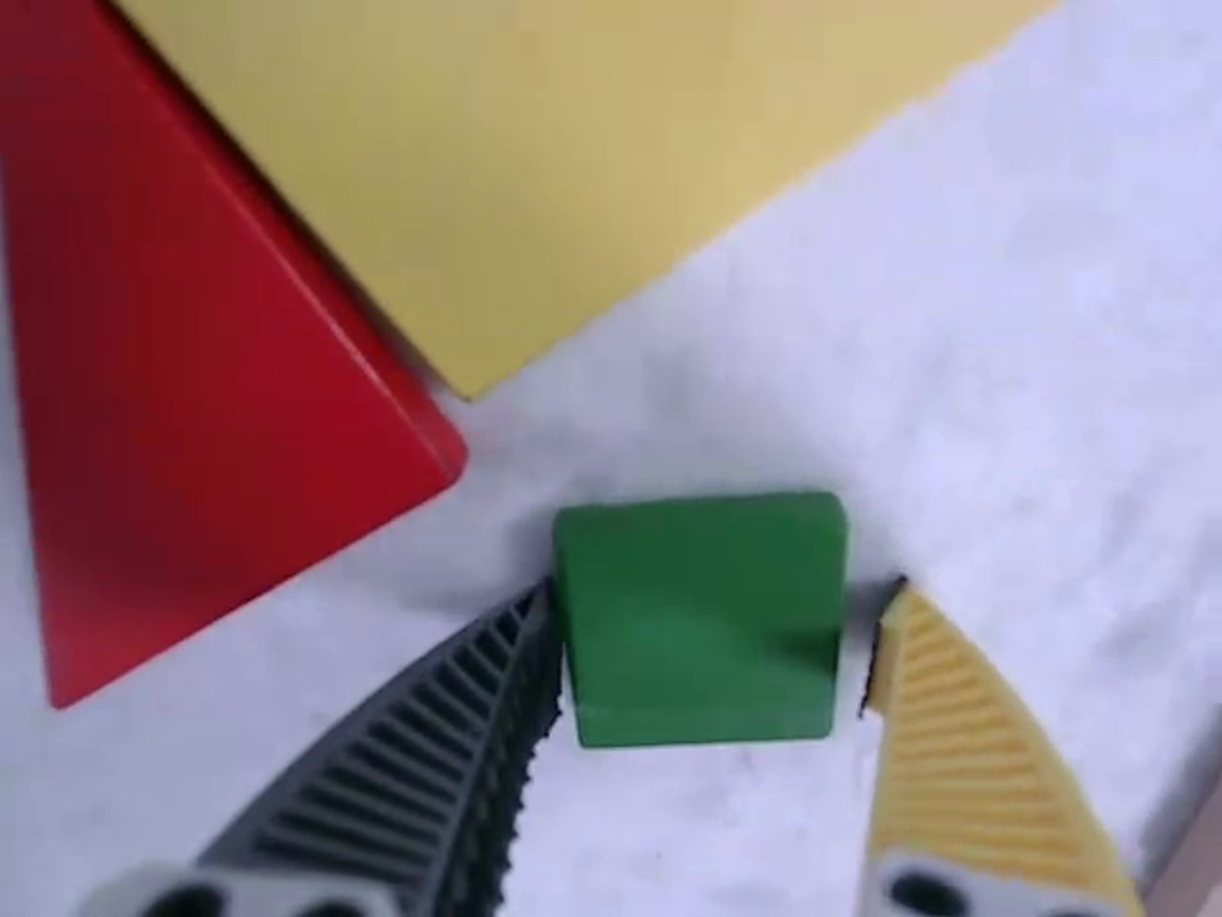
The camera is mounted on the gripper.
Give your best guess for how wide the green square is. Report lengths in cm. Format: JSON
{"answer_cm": 3.6}
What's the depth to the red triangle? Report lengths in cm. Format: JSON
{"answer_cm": 9.4}
